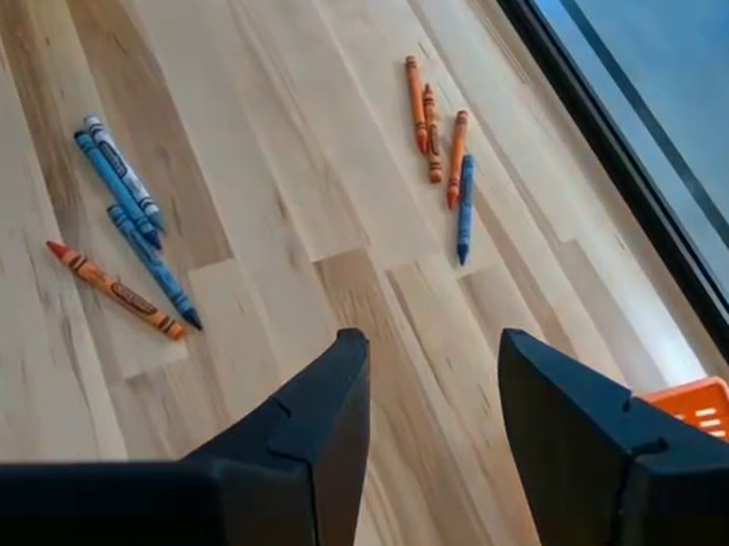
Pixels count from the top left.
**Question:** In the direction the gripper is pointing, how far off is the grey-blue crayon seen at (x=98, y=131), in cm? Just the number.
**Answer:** 24.2

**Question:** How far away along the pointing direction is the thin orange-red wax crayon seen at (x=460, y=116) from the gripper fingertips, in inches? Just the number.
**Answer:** 13.5

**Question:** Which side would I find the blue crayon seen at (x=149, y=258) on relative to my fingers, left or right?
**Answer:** left

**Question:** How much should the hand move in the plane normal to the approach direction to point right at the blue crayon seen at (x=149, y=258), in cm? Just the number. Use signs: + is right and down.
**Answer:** -15.4, 5.2

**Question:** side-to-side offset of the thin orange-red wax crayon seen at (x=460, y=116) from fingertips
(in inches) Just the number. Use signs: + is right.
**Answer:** 1.7

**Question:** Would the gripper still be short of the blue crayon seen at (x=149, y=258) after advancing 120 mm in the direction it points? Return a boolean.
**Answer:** true

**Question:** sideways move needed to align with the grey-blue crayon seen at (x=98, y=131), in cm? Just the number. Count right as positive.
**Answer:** -19.7

